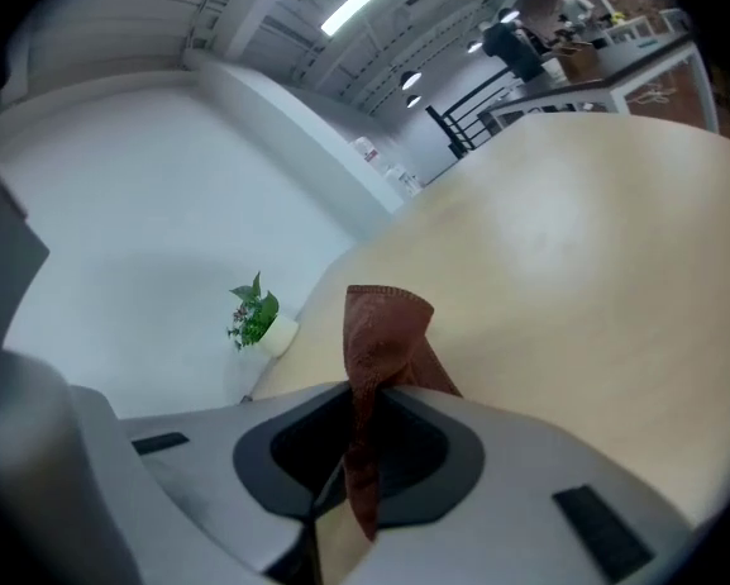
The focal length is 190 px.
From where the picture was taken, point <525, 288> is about 13.3 centimeters away.
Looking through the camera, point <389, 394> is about 9.0 centimeters away.
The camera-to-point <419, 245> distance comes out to 34.6 centimeters.
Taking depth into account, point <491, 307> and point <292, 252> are 85.4 centimeters apart.
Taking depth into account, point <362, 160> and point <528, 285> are 165.8 centimeters apart.
